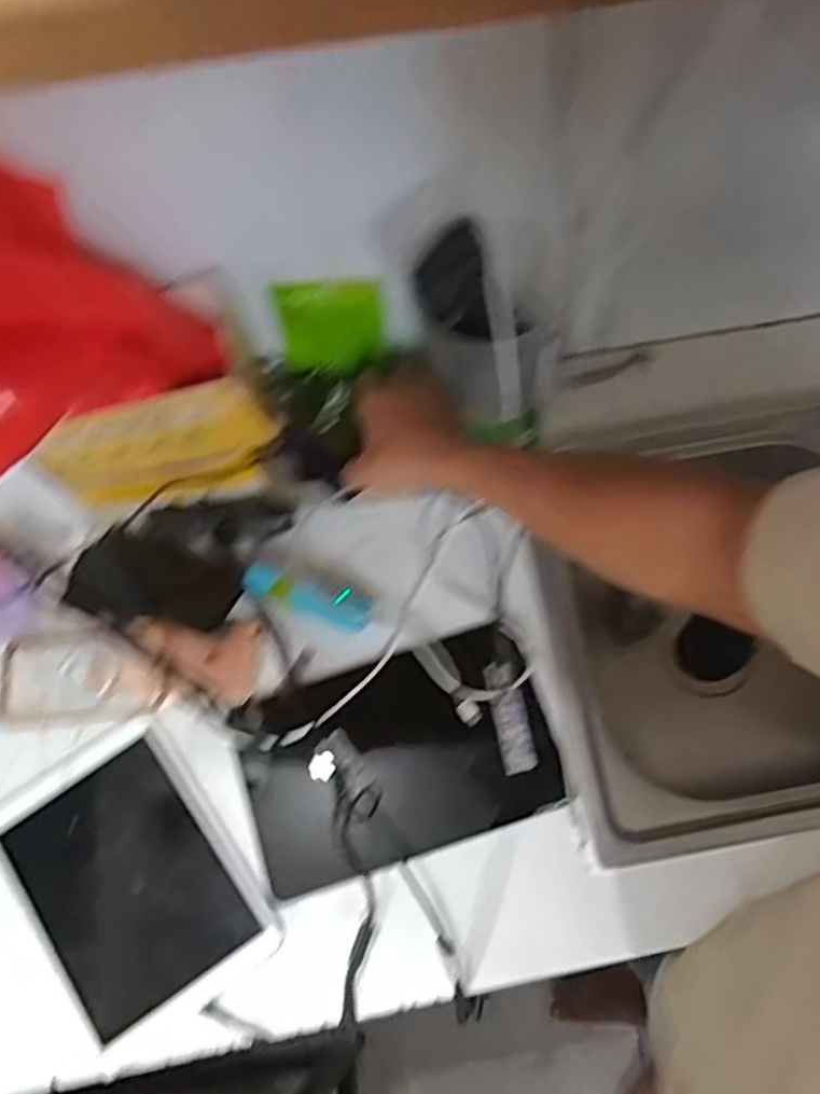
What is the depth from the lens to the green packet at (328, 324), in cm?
67.1
